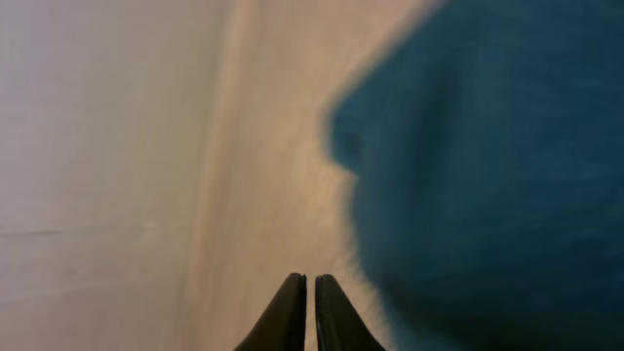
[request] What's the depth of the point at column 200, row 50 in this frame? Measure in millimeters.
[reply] Around 487 millimeters.
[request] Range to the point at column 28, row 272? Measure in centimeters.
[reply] Around 55.1 centimeters.
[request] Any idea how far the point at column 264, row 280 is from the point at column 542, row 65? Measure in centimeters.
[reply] Around 33.6 centimeters.
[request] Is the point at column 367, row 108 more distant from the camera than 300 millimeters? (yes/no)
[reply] No.
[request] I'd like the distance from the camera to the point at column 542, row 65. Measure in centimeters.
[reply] Around 14.6 centimeters.
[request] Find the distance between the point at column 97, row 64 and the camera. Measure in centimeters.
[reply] Around 43.5 centimeters.
